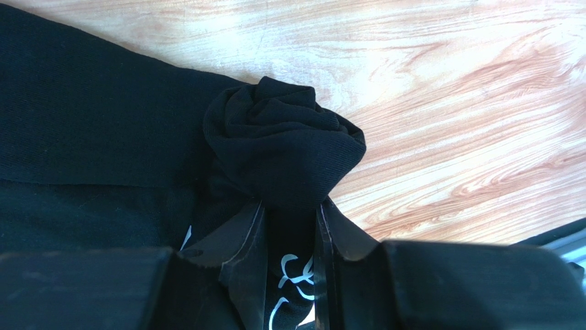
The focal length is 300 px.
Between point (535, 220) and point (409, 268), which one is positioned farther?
point (535, 220)

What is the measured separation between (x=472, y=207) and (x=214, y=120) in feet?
0.722

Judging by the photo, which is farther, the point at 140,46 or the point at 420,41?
the point at 420,41

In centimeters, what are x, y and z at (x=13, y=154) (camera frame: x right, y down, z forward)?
(-12.1, -0.4, 12.9)

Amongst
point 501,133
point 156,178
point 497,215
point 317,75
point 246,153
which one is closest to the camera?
point 246,153

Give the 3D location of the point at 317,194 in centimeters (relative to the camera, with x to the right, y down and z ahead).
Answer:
(1.2, 1.2, 11.9)

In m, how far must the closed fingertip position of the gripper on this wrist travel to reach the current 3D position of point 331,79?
0.075

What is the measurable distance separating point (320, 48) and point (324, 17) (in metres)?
0.016

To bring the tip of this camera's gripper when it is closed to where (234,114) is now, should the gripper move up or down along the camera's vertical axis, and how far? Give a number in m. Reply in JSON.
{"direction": "up", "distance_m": 0.040}

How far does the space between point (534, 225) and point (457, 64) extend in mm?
188

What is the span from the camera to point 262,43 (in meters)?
0.156

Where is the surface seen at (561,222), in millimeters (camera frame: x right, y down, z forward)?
(262, 56, 281)

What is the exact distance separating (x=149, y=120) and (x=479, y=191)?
0.245m

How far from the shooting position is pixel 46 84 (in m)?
0.126

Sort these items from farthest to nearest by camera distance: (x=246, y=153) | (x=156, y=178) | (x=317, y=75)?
(x=317, y=75)
(x=156, y=178)
(x=246, y=153)

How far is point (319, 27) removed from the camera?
0.530 ft

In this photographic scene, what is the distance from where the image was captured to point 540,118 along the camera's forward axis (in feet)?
0.756

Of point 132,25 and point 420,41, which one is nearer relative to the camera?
point 132,25

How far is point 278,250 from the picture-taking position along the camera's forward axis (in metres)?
0.125

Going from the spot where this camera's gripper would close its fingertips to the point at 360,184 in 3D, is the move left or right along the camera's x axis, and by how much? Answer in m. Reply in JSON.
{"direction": "right", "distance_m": 0.050}

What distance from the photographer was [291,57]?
0.163 m

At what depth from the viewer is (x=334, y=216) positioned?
0.104 m

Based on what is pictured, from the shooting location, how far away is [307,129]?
12.6 cm

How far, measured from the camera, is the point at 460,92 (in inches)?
7.93

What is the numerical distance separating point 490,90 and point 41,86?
26.3cm

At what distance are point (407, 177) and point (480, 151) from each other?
0.216ft

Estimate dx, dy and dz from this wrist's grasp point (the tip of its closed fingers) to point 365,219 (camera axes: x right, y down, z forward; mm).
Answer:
(56, 23, 64)
